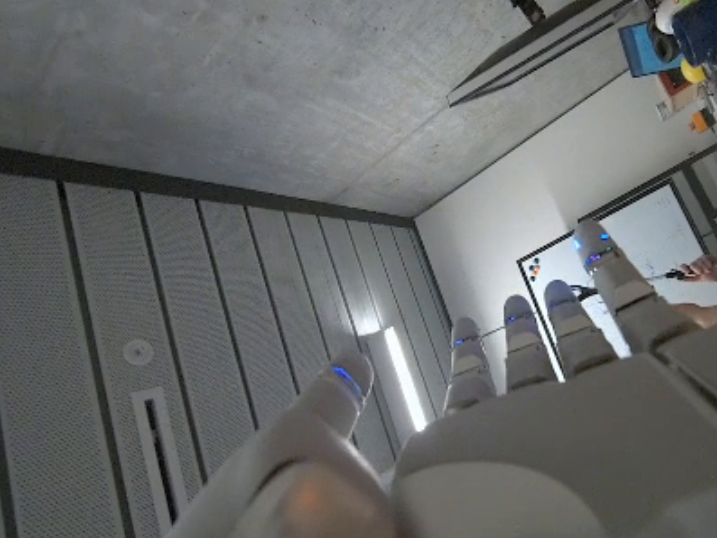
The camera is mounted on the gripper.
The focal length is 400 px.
> Point x=501, y=26 is how far from the camera? (in m) Answer in a sentence.
The distance from the camera to point x=501, y=26 is 1.40 meters.
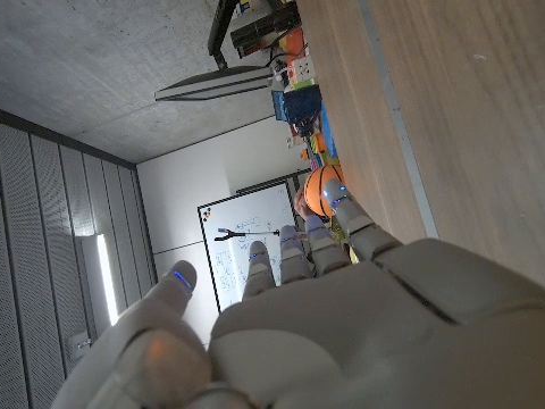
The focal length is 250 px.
> Point x=173, y=99 is how far from the camera? (in m) Answer in a sentence.
The distance from the camera to point x=173, y=99 is 0.81 meters.
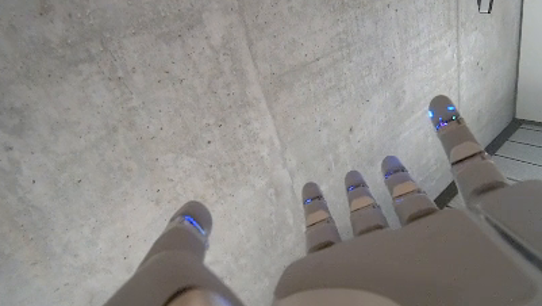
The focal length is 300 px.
> Point x=69, y=272 is how far from the camera? (in m) Answer in a sentence.
The distance from the camera to point x=69, y=272 is 0.83 meters.
